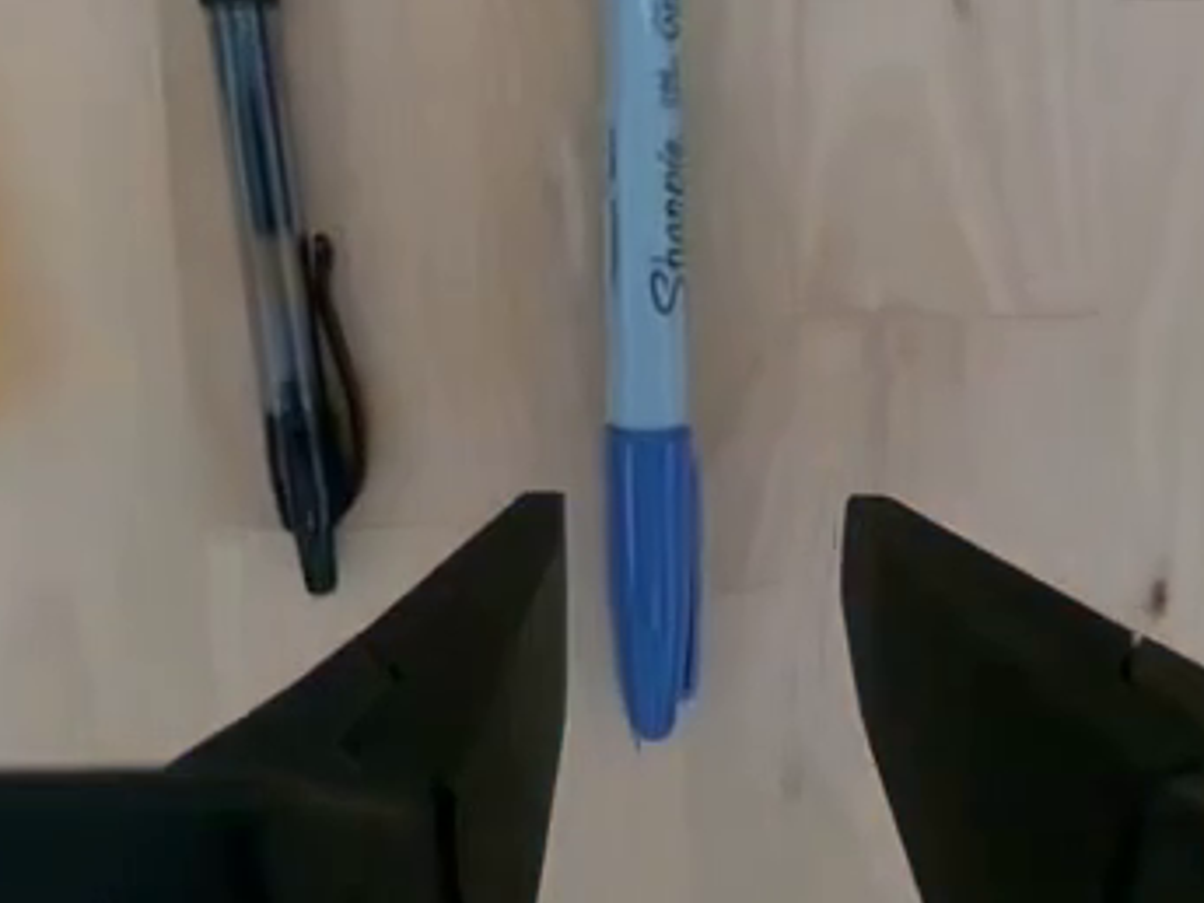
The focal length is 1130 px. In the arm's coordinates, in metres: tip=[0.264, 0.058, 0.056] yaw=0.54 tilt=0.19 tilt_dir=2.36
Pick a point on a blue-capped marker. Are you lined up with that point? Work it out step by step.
Blue-capped marker: at (649, 425)
Going straight down, the gripper lands at: (681, 405)
Offset right in the image ≈ -0.004 m
Offset up in the image ≈ -0.003 m
Image right, in the arm's axes = (cos(yaw), sin(yaw)) = (cos(0.54), sin(0.54)) = (0.858, 0.514)
Image up, in the arm's axes = (-sin(yaw), cos(yaw)) = (-0.514, 0.858)
Move = offset right · image right + offset up · image up = -0.004 · (0.858, 0.514) + (-0.003) · (-0.514, 0.858) = (-0.002, -0.005) m
New position = tip + move = (0.264, 0.058) + (-0.002, -0.005) = (0.262, 0.053) m
Distance to move = √((-0.002)² + (-0.005)²) = 0.005 m
Lined up (within 0.02 m)? 0.005 < 0.02, so yes
